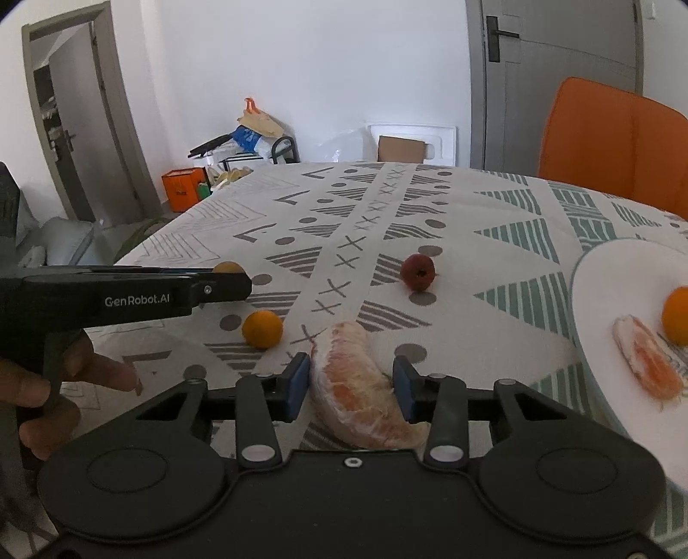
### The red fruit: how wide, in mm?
23mm.

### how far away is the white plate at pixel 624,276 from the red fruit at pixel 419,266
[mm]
155mm.

